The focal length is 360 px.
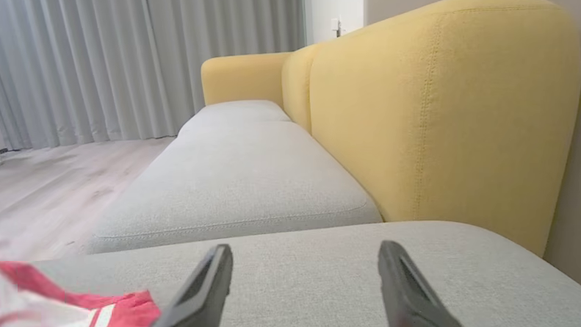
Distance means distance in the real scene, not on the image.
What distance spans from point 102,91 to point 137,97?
0.306 m

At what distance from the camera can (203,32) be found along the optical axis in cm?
351.8

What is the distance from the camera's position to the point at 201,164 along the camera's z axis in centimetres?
92.0

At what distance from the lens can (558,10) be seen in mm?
597

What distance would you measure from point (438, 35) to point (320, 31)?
2364mm

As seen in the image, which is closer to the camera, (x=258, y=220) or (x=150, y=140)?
(x=258, y=220)

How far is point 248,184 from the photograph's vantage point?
0.751m

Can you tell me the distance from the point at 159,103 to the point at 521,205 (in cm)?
343.9

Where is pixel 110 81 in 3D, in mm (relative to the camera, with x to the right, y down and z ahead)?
(-1628, -731, 3469)

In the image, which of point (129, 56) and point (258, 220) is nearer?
point (258, 220)

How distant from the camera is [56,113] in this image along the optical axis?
11.391 feet

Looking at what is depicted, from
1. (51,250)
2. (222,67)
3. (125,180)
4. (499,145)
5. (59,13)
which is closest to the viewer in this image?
(499,145)

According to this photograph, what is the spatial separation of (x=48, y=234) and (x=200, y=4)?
102.36 inches

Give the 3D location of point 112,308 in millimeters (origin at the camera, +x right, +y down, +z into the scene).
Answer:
(-156, 126, 303)

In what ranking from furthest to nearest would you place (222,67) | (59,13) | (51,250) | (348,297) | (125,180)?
1. (59,13)
2. (222,67)
3. (125,180)
4. (51,250)
5. (348,297)

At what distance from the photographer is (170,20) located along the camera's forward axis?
346.2 cm

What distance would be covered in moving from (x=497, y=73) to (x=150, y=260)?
1.886 ft

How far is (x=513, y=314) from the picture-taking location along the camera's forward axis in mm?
294

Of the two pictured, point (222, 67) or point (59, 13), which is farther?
point (59, 13)

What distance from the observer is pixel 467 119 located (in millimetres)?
593

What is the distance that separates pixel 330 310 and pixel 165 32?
3.603 meters

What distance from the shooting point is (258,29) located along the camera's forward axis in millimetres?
3587

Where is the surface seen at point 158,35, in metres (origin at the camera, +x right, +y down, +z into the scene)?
(-1.175, -1.120, 3.469)
